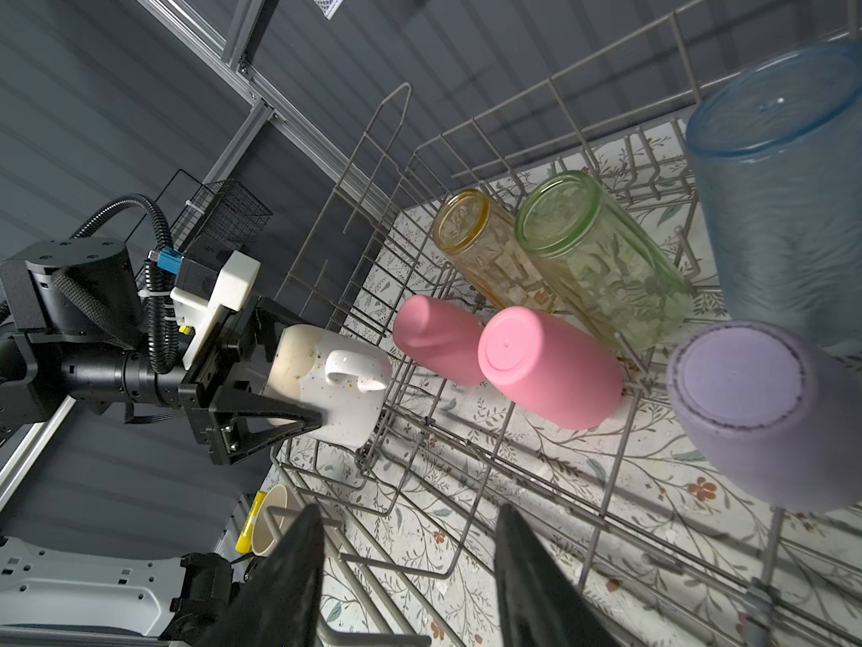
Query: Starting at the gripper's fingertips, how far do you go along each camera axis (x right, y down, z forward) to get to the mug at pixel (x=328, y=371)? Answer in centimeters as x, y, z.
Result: (-6.2, -0.9, 19.0)
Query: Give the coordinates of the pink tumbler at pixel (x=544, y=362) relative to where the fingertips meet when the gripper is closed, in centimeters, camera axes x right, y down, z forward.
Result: (9.4, -2.0, 15.5)
